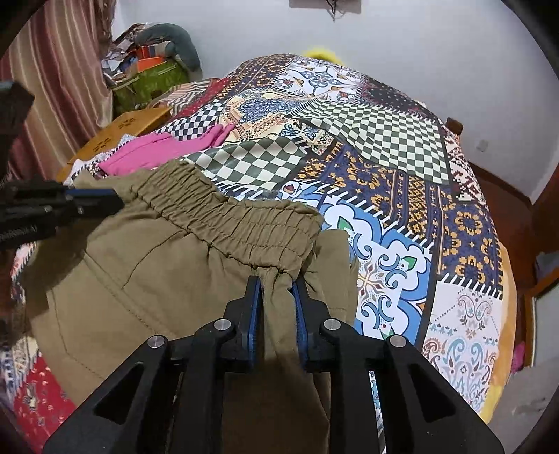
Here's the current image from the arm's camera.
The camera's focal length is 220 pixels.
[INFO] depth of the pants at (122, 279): 10.8 cm.
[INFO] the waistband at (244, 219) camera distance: 14.3 cm.
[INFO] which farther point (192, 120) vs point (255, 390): Point (192, 120).
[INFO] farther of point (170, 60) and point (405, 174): Point (170, 60).
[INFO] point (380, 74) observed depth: 92.7 cm.
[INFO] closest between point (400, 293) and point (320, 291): Point (320, 291).
